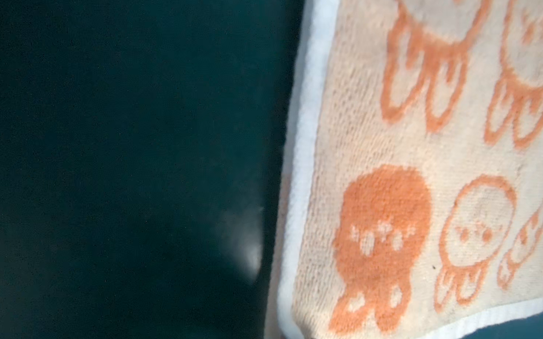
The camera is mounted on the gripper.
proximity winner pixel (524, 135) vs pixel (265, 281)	pixel (265, 281)
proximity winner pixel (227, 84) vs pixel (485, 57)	pixel (227, 84)
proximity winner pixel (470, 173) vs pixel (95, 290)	pixel (95, 290)
